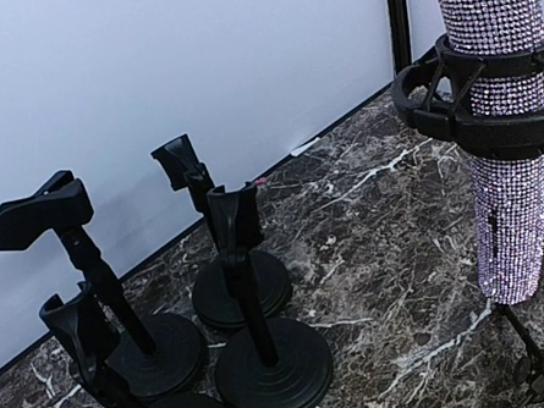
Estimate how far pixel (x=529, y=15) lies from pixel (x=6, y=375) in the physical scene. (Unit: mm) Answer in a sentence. It comes to 583mm.
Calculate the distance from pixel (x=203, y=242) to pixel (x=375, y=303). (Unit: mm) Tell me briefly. Best guess: 243mm.
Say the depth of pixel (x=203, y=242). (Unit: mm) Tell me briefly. About 549mm.
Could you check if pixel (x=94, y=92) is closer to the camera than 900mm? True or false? True.
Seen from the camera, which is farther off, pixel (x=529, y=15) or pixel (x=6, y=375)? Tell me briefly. pixel (x=6, y=375)
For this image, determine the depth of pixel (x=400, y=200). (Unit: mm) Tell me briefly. Roughly 535mm from the viewpoint.
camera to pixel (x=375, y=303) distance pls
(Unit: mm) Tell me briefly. Roughly 419mm.
